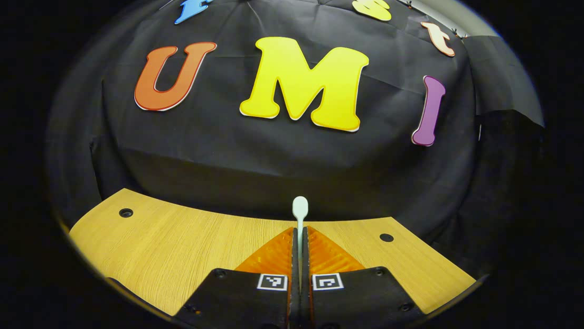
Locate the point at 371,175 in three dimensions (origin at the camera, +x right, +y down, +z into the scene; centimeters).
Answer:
(25.1, 4.3, 48.9)

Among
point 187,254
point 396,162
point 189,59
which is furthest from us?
point 396,162

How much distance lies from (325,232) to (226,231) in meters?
0.27

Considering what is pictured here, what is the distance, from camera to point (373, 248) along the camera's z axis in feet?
1.20

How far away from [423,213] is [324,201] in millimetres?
483

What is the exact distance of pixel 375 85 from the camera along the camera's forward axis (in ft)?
1.39

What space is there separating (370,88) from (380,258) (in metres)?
0.55

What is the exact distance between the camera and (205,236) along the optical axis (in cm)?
33.1

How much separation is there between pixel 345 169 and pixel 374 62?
410 millimetres

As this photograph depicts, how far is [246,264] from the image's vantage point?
0.08 m

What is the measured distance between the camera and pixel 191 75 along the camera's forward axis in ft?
1.18

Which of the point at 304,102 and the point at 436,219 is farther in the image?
the point at 436,219

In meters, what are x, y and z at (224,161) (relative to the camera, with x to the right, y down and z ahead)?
(-0.181, -0.009, 0.424)

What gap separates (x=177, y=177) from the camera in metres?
0.41

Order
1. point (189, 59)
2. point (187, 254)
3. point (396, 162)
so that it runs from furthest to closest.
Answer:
point (396, 162), point (189, 59), point (187, 254)

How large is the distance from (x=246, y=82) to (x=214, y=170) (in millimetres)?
283

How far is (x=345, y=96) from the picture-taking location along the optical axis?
42.5cm

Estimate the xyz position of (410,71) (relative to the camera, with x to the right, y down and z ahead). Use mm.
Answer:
(421, -381, 407)

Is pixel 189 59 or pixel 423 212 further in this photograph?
pixel 423 212

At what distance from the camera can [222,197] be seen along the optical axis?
1.459 ft

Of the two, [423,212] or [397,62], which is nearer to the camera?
[397,62]

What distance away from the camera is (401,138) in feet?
1.53

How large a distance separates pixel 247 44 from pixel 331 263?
56.6cm
